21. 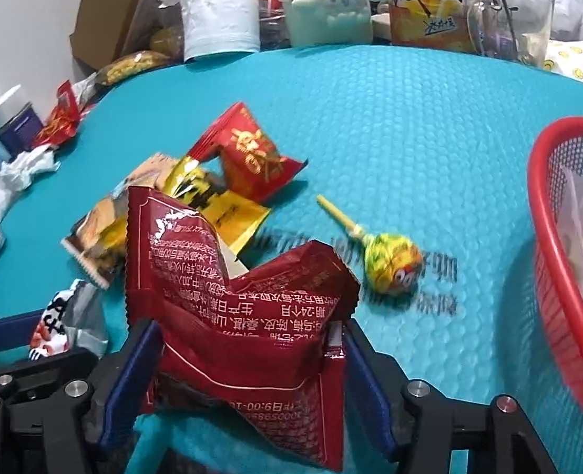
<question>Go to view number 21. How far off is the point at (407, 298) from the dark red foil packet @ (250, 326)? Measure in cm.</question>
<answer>8.0 cm</answer>
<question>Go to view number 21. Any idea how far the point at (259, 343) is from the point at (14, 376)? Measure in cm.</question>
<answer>10.6 cm</answer>
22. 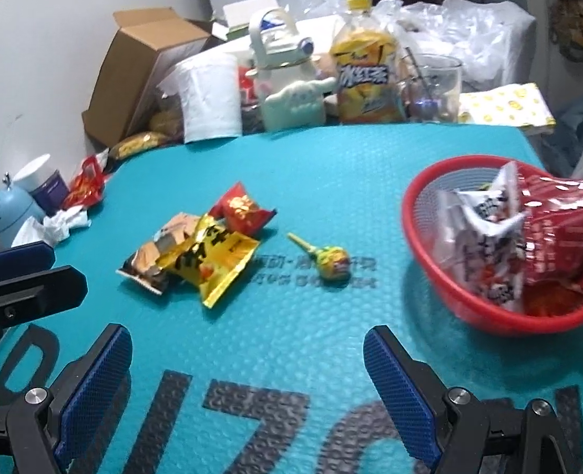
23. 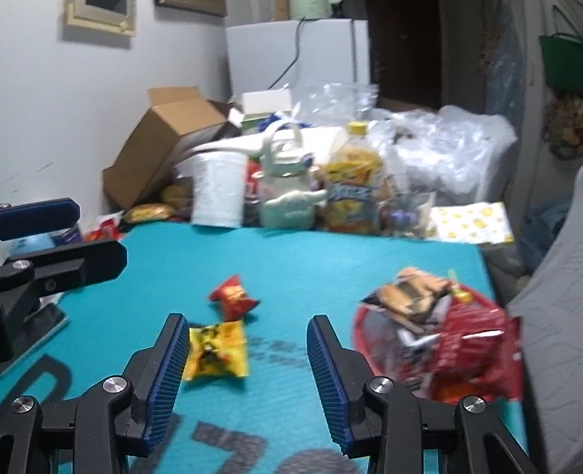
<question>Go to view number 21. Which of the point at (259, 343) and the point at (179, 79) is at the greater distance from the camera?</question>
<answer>The point at (179, 79)</answer>
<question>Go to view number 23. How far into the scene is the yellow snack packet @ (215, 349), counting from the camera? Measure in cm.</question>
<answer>30.8 cm</answer>
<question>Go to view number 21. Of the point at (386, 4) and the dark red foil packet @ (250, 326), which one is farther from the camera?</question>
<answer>The point at (386, 4)</answer>
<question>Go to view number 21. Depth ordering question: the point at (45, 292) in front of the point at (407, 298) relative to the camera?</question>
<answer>No</answer>
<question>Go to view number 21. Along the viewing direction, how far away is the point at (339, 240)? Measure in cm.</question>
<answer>17.0 cm</answer>
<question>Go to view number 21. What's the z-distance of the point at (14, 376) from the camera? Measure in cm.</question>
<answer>8.8 cm</answer>
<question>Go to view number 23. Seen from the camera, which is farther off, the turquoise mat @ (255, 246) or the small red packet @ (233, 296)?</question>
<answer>The turquoise mat</answer>
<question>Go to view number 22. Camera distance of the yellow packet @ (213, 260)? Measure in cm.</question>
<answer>26.0 cm</answer>
